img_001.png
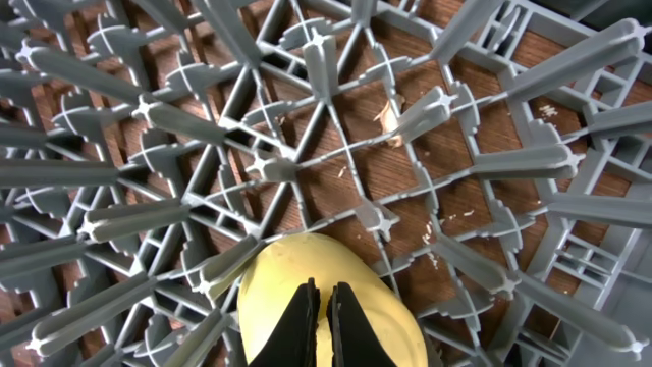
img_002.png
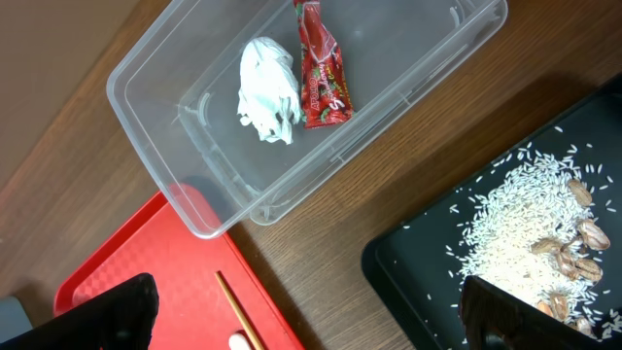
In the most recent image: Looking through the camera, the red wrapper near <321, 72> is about 31 centimeters away.
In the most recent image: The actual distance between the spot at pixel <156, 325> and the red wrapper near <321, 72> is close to 36 centimeters.
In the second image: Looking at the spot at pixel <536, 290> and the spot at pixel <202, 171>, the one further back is the spot at pixel <202, 171>.
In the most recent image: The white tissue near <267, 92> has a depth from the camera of 32 centimeters.
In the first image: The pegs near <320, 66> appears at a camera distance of 14 centimeters.
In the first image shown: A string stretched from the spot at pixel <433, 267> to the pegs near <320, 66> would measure 14 centimeters.
